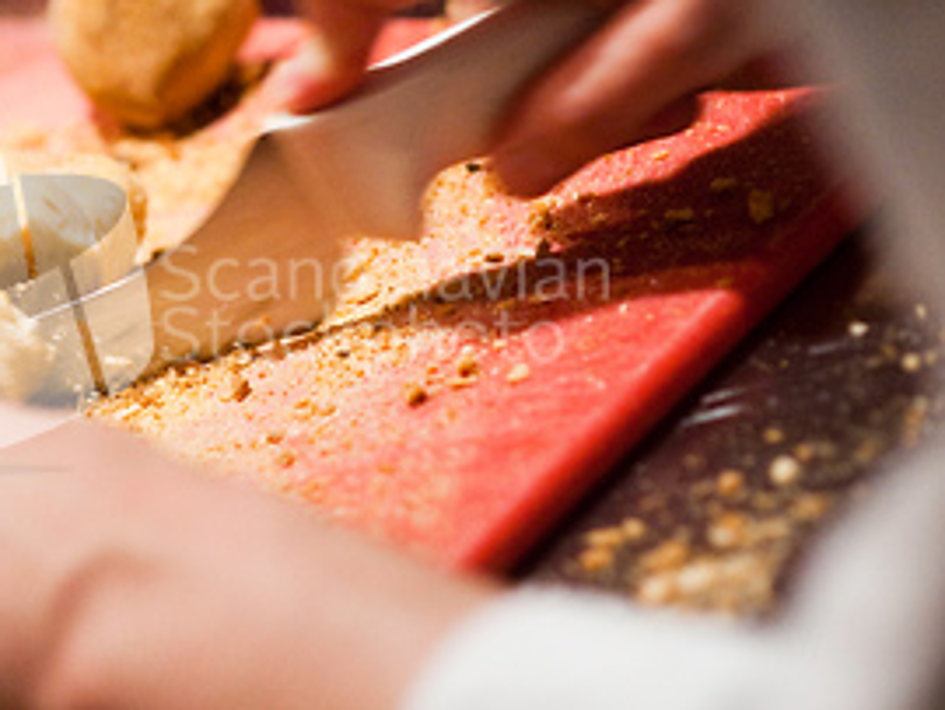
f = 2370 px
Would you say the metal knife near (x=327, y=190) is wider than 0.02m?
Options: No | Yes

Yes

